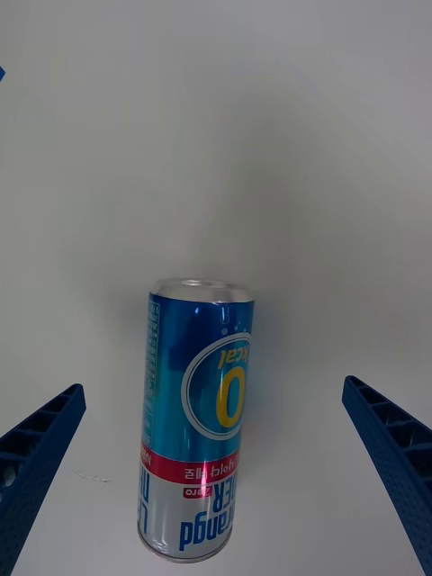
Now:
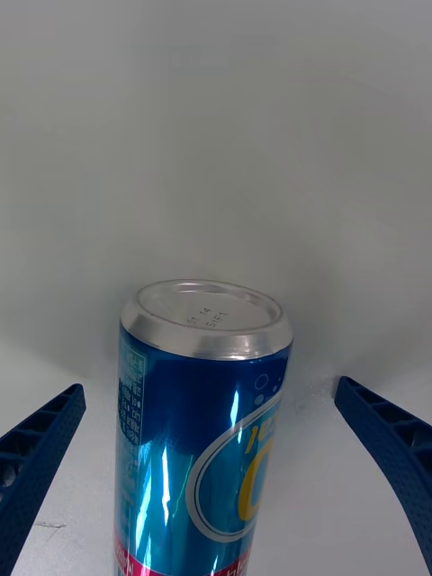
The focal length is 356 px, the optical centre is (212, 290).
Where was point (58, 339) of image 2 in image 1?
[116, 326]
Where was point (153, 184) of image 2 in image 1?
[176, 222]
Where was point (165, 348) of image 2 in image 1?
[170, 297]
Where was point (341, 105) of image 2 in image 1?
[283, 169]
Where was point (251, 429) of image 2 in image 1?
[220, 352]
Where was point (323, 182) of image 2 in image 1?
[277, 214]
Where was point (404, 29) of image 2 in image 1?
[313, 127]
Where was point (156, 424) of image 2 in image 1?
[164, 345]
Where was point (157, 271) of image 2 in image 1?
[179, 276]
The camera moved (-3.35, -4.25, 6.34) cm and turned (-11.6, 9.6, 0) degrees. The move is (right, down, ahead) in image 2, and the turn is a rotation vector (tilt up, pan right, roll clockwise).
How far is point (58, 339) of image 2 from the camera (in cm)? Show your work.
Same point in image 1: (116, 326)
Lens distortion: small
Corrected for the turn = (116, 326) rotated by (11.6, -9.6, 0) degrees = (48, 253)
Parallax in y = 253 - 339 = -86 px
Pixels from centre = 253 - 290 = -37 px
Depth = (focal length · move down - pixels from centre · move ahead) / parallax = (356 · (-4.25) - (-37) · 6.34) / (-86) = (-1513 - (-234.58)) / (-86) = -1278.42 / (-86) = 14.9 cm
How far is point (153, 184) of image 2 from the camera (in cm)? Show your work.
Same point in image 1: (176, 222)
Lens distortion: small
Corrected for the turn = (176, 222) rotated by (11.6, -9.6, 0) degrees = (110, 139)
Parallax in y = 139 - 184 = -45 px
Pixels from centre = 139 - 290 = -151 px
Depth = (focal length · move down - pixels from centre · move ahead) / parallax = (356 · (-4.25) - (-151) · 6.34) / (-45) = (-1513 - (-957.34)) / (-45) = -555.66 / (-45) = 12.3 cm
